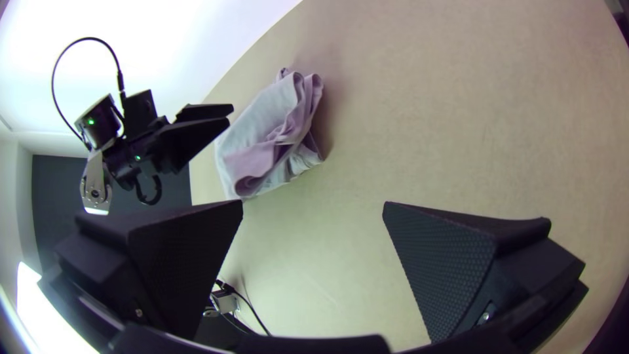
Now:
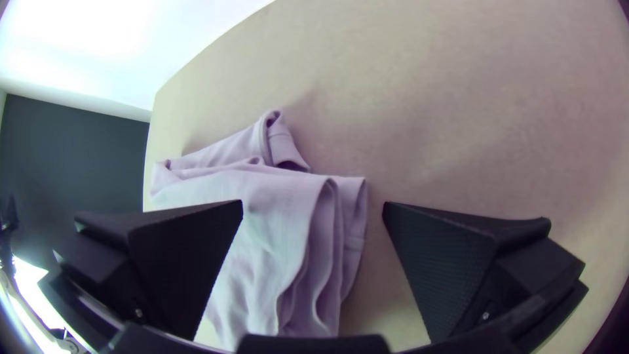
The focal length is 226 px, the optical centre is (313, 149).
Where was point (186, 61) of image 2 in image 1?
[216, 83]
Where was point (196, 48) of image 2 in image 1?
[224, 71]
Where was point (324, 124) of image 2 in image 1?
[303, 67]
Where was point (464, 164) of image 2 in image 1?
[347, 53]
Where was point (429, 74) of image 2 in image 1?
[331, 35]
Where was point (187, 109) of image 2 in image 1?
hidden
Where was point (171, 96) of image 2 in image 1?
hidden
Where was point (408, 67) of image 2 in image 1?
[325, 36]
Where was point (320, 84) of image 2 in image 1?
[298, 55]
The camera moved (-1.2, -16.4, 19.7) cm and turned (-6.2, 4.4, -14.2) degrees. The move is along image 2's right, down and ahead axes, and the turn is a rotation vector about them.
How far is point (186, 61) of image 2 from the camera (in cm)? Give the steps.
Match in image 1: (216, 83)
Lens distortion: too large to triangulate
Depth ~ 41.2 cm
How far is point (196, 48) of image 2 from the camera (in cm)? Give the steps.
Match in image 1: (224, 71)
Lens distortion: too large to triangulate
Depth ~ 36.1 cm
